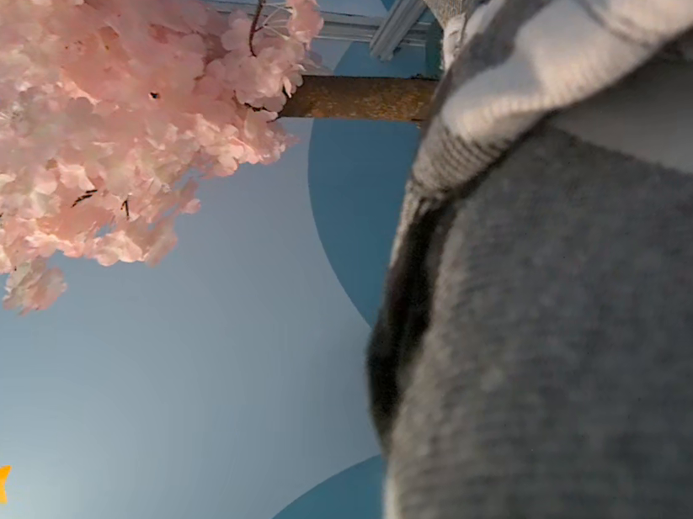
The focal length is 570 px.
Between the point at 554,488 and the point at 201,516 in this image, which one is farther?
the point at 201,516

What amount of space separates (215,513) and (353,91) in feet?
2.264

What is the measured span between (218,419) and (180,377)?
0.090 m

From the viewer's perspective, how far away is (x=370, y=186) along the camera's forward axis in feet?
3.455

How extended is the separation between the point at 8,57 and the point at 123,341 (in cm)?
54.4

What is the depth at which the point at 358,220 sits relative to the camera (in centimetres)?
105.5

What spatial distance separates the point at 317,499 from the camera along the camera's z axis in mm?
1069

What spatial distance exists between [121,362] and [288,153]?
402mm

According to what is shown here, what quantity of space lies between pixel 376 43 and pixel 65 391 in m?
0.717

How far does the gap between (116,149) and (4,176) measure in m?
0.084

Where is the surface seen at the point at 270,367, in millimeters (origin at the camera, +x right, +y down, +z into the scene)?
(-115, 161, 1048)

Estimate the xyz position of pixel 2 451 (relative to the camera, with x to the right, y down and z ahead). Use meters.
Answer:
(-0.481, 0.247, 0.997)

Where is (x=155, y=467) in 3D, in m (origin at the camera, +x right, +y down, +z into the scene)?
(-0.282, 0.292, 1.030)

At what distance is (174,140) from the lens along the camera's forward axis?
0.570 metres

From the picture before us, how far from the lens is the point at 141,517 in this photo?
40.53 inches

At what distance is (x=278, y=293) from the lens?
3.426ft

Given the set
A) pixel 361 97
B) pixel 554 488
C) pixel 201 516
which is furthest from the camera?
pixel 201 516

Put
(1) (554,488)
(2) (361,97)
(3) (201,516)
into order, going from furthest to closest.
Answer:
1. (3) (201,516)
2. (2) (361,97)
3. (1) (554,488)

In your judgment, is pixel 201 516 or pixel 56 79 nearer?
pixel 56 79

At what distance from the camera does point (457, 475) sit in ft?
0.215

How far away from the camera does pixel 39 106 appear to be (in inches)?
19.47

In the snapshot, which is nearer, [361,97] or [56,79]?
[56,79]

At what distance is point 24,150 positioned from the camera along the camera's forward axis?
0.499 m
